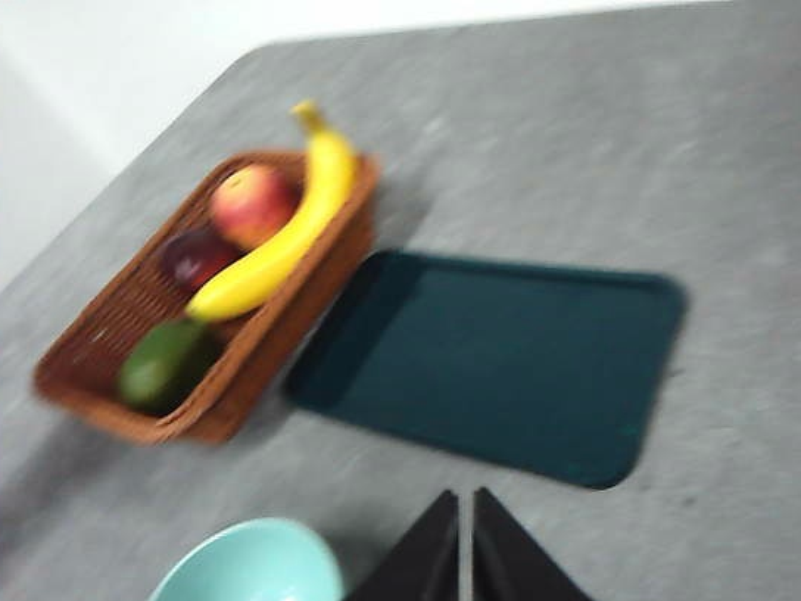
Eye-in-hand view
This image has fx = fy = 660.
Q1. What lateral correction lines the TCP up with the dark tray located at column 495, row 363 in centimeters?
A1. Right: 2.2 centimeters.

Q2. Do we move right or left to line up with the avocado?
A2. Left.

Q3. If the hand keeps moving straight where it points, how far until the fingertips are level with the avocado in centimeters?
A3. 34.1 centimeters.

Q4. If we only count the gripper's forward direction, how far is the dark tray from the fingertips in centimeters?
A4. 31.4 centimeters.

